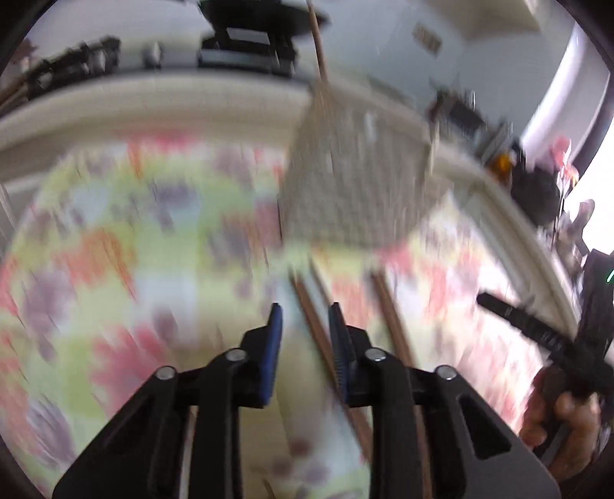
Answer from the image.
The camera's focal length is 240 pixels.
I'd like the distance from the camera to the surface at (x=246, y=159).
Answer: 295 mm
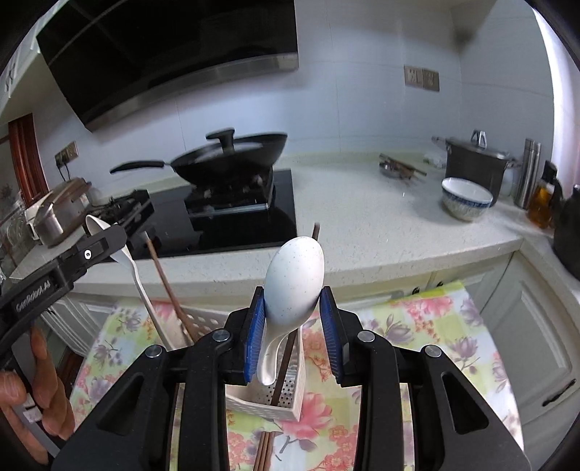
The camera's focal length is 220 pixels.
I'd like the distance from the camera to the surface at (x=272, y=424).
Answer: 223 mm
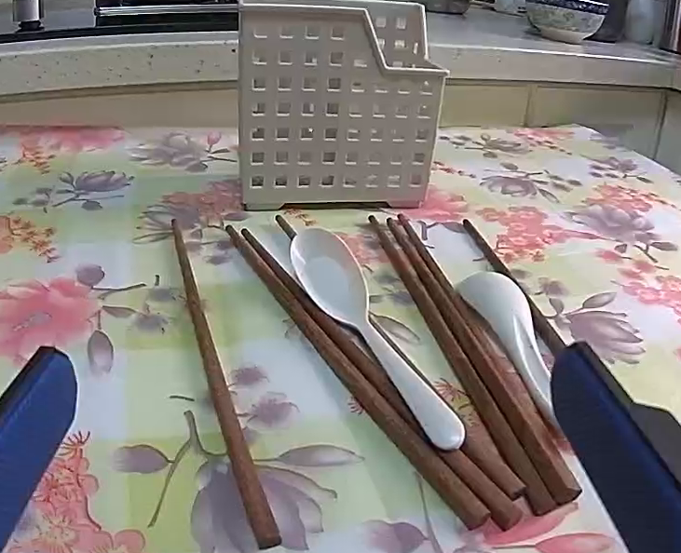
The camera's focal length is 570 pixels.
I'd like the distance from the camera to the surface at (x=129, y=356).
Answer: 267 mm
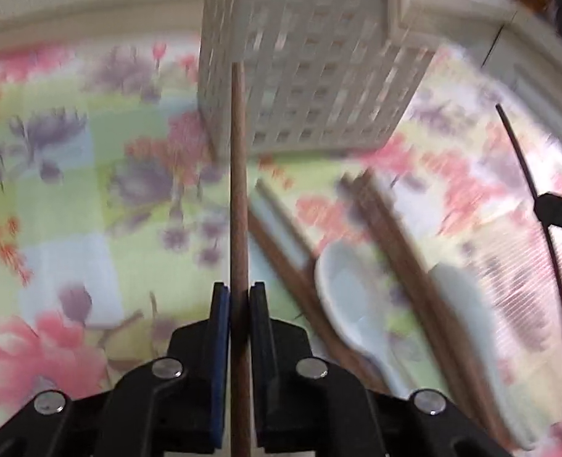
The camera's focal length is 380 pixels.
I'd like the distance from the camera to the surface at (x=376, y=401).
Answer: 71 mm
